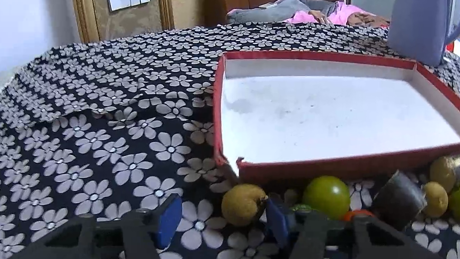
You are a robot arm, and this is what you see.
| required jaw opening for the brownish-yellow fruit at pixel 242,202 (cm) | 2.3 |
